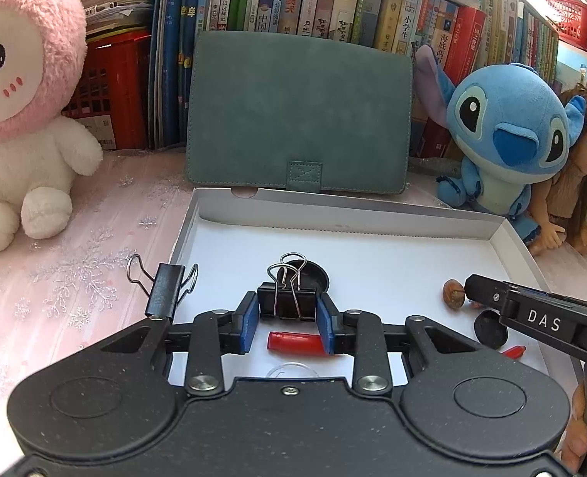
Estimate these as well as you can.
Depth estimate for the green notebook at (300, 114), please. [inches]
The depth is 9.5 inches.
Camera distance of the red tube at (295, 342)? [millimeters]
152 millimeters, roughly.
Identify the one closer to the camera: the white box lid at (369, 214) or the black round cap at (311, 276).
It's the black round cap.
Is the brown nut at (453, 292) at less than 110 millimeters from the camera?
No.
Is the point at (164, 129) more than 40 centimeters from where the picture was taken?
No.
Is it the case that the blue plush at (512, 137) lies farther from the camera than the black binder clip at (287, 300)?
Yes.
